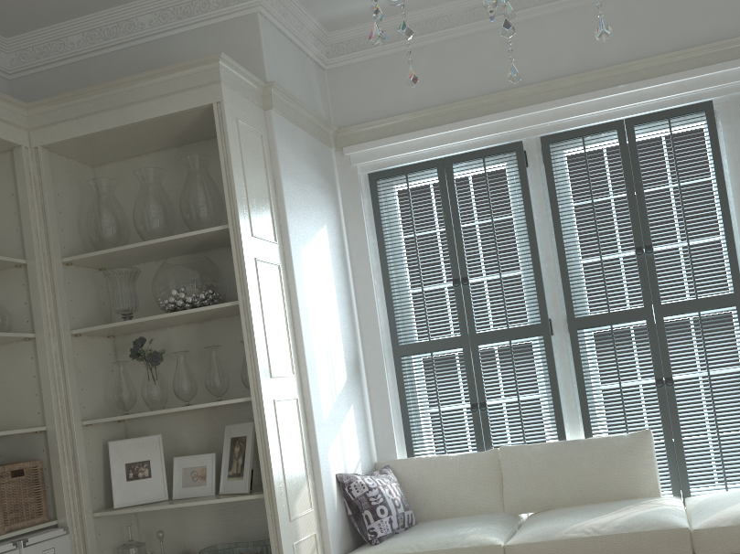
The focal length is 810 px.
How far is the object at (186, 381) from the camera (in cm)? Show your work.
Edges: (186, 350), (186, 404)
Real size ≈ 24.5 cm
Apparent size = 404 - 350 = 54 px
Distance from the camera = focal length · real size / apparent size = 810 · 24.5 / 54 = 367.5 cm
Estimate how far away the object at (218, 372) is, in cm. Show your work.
Edges: (217, 345), (217, 398)
Real size ≈ 23.8 cm
Apparent size = 398 - 345 = 53 px
Distance from the camera = focal length · real size / apparent size = 810 · 23.8 / 53 = 363.7 cm
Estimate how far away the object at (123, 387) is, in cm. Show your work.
Edges: (125, 362), (125, 414)
Real size ≈ 23.9 cm
Apparent size = 414 - 362 = 52 px
Distance from the camera = focal length · real size / apparent size = 810 · 23.9 / 52 = 372.3 cm
